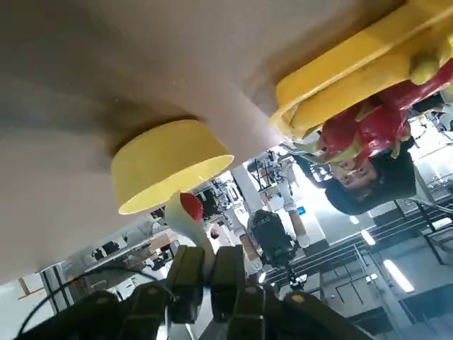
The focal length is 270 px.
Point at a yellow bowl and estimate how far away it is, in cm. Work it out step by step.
Pixel: (177, 155)
Opposite edges: (115, 185), (215, 138)
Size in the image = √((215 − 115)² + (185 − 138)²) = 110 px
Physical size ≈ 9.5 cm
Distance = focal length × physical size ÷ size in the image = 270 × 9.5 ÷ 110 = 23.3 cm
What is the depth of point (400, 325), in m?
4.307
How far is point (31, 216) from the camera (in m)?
0.297
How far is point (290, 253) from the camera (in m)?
2.082
